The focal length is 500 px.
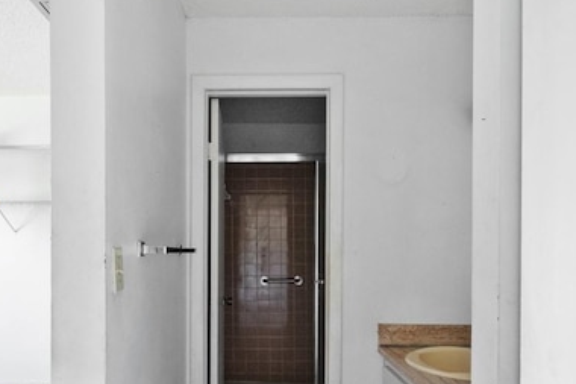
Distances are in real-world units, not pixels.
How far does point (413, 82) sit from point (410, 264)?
87 cm

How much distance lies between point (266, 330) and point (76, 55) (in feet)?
11.5

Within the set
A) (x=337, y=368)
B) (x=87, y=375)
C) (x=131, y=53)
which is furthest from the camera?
(x=337, y=368)

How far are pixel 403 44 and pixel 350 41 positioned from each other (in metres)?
0.25

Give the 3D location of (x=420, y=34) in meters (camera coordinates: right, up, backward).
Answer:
(0.63, 0.74, -2.51)

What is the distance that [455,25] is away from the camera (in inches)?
99.1

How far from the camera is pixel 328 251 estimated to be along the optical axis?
2384mm

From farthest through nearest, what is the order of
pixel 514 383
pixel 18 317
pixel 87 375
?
1. pixel 18 317
2. pixel 87 375
3. pixel 514 383

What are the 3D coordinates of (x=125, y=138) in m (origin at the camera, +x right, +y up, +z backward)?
(-0.44, 0.14, -1.32)

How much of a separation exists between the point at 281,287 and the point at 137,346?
2.98 m

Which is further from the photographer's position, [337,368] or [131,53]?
[337,368]

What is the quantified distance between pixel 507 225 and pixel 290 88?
1616mm

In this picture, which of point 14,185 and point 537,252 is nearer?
point 537,252

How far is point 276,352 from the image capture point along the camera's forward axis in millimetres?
4262

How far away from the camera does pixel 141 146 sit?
1508 millimetres

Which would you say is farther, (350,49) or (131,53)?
(350,49)

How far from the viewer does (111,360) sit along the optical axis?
1.14 metres

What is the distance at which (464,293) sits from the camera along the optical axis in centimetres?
242

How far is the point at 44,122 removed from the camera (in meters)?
3.59

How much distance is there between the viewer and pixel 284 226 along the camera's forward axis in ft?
14.3

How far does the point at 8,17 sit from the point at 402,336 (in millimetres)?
2416

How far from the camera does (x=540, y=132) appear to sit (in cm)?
81

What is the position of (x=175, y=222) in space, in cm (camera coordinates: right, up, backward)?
(-48, -13, -206)
